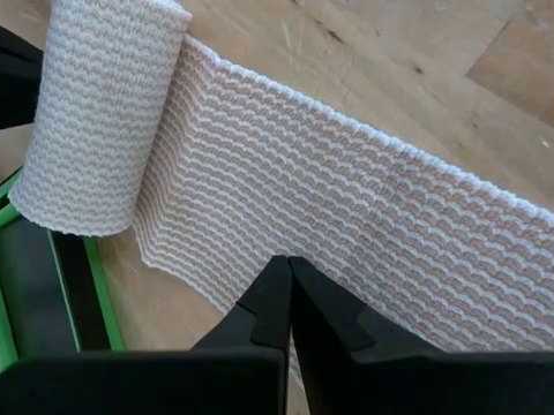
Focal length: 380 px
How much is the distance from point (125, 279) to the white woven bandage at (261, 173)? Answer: 8.1 cm
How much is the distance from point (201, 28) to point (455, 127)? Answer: 8.1 cm
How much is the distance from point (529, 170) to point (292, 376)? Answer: 8.3 cm
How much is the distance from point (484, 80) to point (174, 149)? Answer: 8.9 cm
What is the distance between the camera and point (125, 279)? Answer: 15.0 cm
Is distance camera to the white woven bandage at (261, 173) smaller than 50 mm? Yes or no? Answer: no
